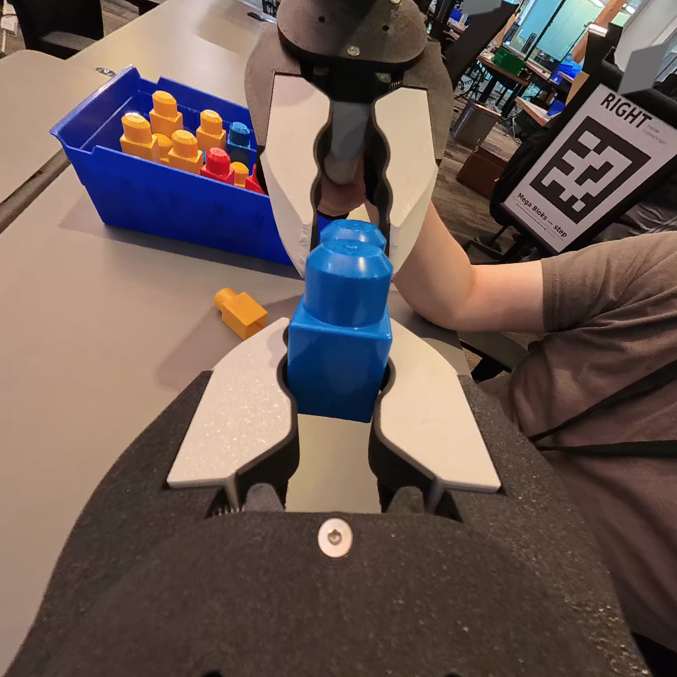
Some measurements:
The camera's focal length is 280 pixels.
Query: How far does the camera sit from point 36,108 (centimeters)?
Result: 42.0
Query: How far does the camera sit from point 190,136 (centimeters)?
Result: 33.4
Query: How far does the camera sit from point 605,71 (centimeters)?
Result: 54.4
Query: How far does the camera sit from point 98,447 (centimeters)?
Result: 22.7
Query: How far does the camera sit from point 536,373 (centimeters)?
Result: 40.7
